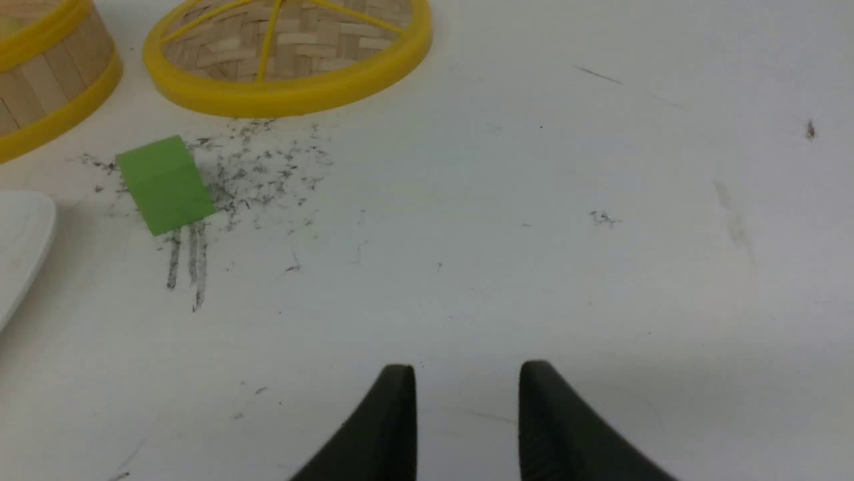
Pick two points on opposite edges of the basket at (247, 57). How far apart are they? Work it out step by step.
True span ≈ 20.1 cm
Edge pixels: (145, 58), (421, 58)
Span in the image = 421 - 145 = 276 px
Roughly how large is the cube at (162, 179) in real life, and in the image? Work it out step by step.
True span ≈ 4.6 cm
Edge pixels: (147, 145), (183, 224)
Span in the image = √((183 - 147)² + (224 - 145)²) = 87 px
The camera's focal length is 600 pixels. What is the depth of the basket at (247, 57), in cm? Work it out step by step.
Distance from the camera = focal length × true span / span in the image = 600 × 20.1 / 276 = 43.7 cm
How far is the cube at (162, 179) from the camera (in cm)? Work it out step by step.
Distance from the camera = focal length × true span / span in the image = 600 × 4.6 / 87 = 31.7 cm
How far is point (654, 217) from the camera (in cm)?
31.7
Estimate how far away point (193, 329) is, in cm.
27.9
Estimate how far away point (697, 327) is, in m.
0.27
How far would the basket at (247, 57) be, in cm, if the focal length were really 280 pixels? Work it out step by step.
Distance from the camera = focal length × true span / span in the image = 280 × 20.1 / 276 = 20.4 cm
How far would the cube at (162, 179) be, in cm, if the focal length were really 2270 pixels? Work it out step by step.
Distance from the camera = focal length × true span / span in the image = 2270 × 4.6 / 87 = 120.0 cm
